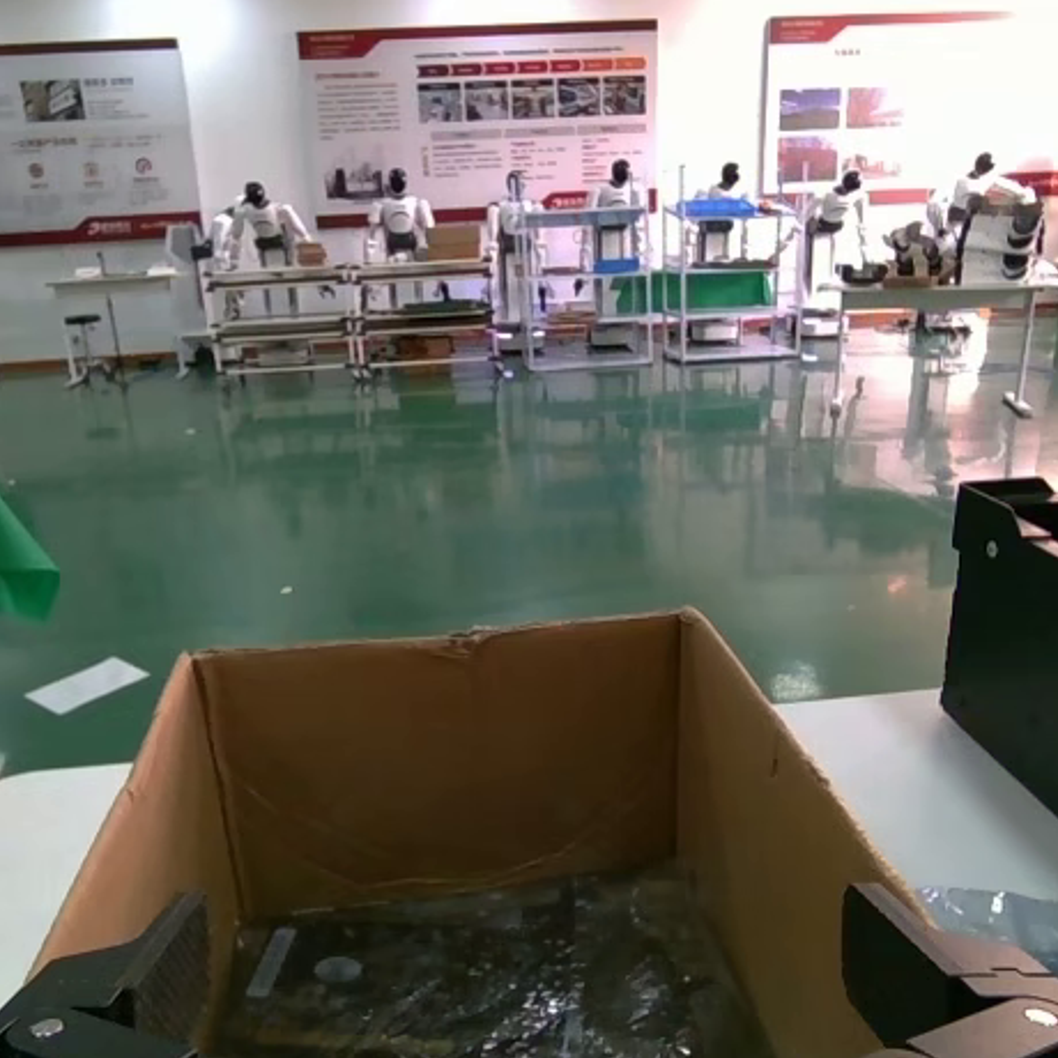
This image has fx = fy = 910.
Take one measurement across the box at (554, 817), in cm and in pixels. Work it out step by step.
True size ≈ 26.6 cm
Edges: (138, 758), (887, 865)
Size in pixels = √((887 − 138)² + (865 − 758)²) = 757 px
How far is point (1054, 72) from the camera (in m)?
6.191
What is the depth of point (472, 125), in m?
6.042
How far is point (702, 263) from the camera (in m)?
5.731
